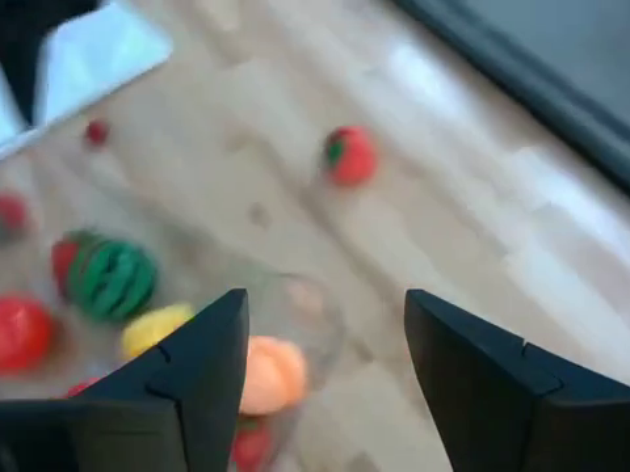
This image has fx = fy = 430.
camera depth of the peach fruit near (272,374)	10.5 inches
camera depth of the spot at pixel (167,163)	15.4 inches
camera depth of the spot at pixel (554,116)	16.3 inches
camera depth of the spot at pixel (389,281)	13.7 inches
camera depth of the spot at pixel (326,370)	12.4 inches
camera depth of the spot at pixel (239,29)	18.6 inches
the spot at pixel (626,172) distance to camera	15.1 inches
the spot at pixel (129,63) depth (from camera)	17.2 inches
